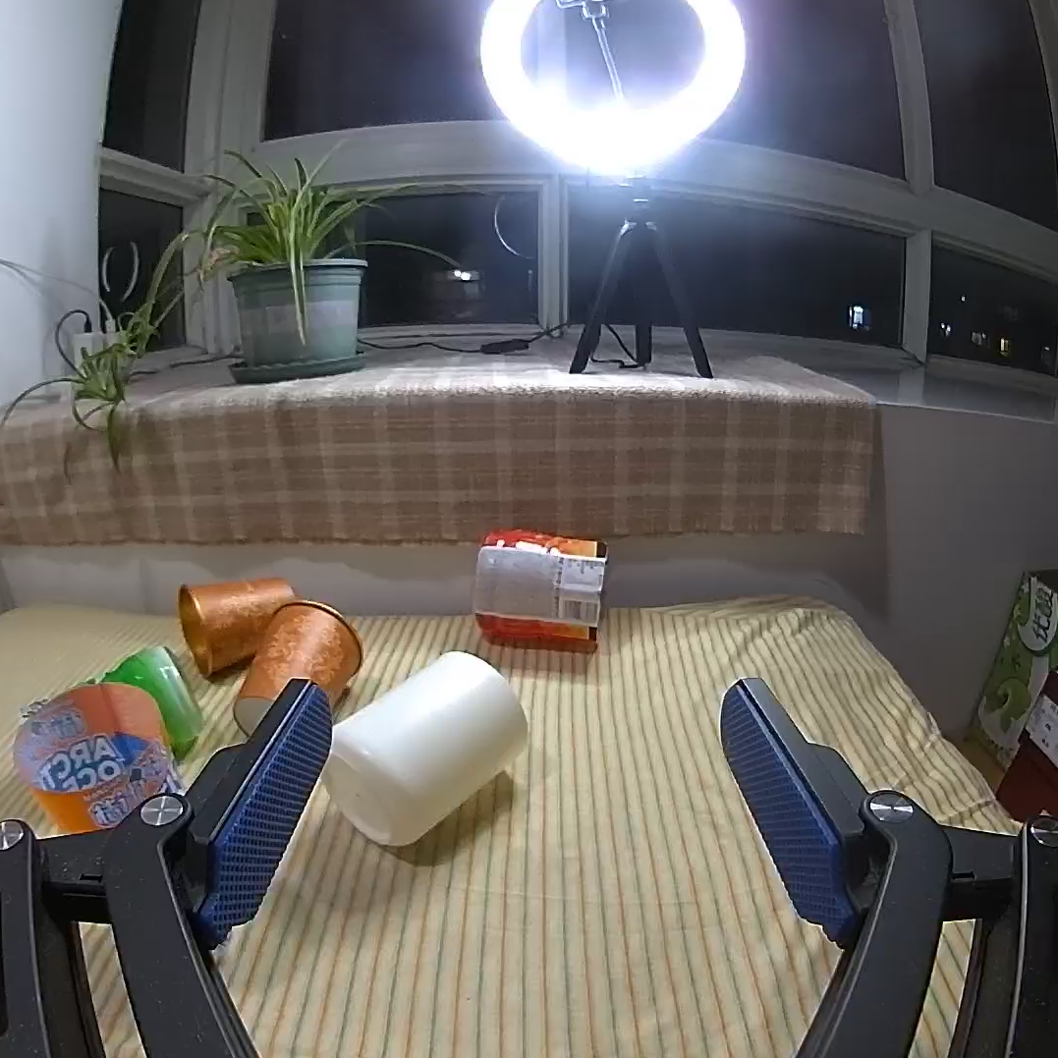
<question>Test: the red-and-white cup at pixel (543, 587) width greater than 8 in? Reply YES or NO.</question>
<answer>NO</answer>
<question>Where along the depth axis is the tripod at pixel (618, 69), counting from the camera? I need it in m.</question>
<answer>About 0.452 m from the camera.</answer>
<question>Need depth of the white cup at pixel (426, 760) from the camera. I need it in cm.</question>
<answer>Close to 26.2 cm.</answer>
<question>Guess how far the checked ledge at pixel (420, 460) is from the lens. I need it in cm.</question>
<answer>About 47.5 cm from the camera.</answer>
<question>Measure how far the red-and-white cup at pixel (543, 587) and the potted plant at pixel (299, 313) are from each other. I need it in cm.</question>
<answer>About 29.3 cm.</answer>
